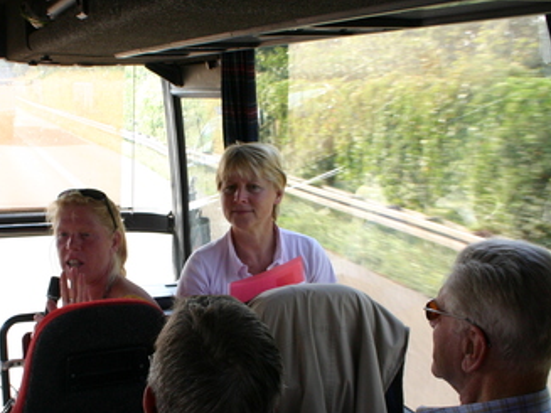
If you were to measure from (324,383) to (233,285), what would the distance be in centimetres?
59

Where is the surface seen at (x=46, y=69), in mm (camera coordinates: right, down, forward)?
(-1570, -938, 4773)

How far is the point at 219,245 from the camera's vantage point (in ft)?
9.75

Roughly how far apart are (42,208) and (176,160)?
1046 mm

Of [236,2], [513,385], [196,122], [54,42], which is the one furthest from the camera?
[196,122]

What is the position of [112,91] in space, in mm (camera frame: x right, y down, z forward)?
(-1171, -822, 5033)

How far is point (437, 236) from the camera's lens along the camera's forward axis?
2656 millimetres

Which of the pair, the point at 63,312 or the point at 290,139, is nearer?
the point at 63,312

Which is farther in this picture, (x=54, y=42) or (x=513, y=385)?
(x=54, y=42)

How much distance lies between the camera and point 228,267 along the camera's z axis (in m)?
2.93

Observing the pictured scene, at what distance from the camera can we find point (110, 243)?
2785 millimetres

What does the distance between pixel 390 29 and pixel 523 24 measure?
0.42 metres

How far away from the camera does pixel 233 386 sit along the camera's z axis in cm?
117

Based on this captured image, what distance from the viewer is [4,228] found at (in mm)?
4929

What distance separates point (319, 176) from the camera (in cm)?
345

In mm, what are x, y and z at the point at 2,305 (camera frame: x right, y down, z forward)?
(-2317, 843, 5804)

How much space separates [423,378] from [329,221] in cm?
85

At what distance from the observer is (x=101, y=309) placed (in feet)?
6.04

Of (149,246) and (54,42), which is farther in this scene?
(149,246)

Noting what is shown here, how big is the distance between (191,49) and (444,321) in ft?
7.65

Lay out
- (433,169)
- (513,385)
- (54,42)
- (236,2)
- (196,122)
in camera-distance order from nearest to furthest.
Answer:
(513,385)
(236,2)
(433,169)
(54,42)
(196,122)

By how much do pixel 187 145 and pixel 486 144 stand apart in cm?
304

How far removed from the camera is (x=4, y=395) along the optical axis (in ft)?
10.3
